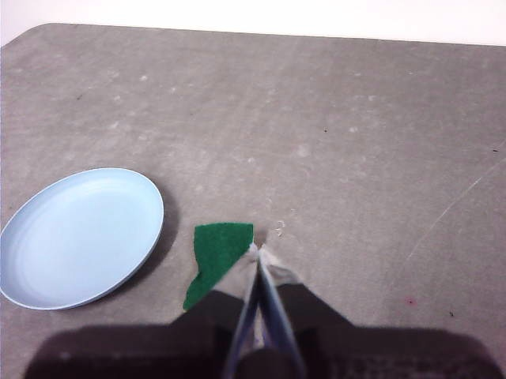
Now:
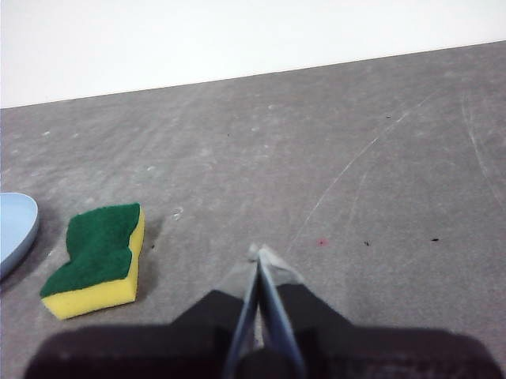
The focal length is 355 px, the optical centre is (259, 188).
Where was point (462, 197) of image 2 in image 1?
out of view
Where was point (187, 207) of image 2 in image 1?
[288, 222]
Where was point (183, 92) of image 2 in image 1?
[277, 49]
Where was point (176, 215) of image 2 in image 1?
[278, 230]
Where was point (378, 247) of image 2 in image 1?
[461, 321]
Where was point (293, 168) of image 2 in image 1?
[390, 199]
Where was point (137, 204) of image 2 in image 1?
[250, 225]
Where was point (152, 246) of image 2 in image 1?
hidden
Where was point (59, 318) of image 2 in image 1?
hidden
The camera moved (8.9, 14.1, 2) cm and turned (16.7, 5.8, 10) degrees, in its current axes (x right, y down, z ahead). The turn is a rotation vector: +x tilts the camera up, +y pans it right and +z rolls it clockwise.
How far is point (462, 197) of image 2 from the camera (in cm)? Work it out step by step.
In image 1: out of view, so can't triangulate
Depth by eye ≈ 32.5 cm
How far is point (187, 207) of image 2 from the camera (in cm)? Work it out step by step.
In image 1: (288, 222)
Lens distortion: small
With the camera's turn undone = (288, 222) rotated by (-16.7, -5.8, -10) degrees = (268, 329)
Parallax in y = 329 - 207 = 122 px
Pixels from centre = 329 - 188 = 141 px
Depth = (focal length · move down - pixels from centre · move ahead) / parallax = (355 · 14.1 - 141 · 2) / 122 = (5005.5 - 282) / 122 = 4723.5 / 122 = 38.7 cm
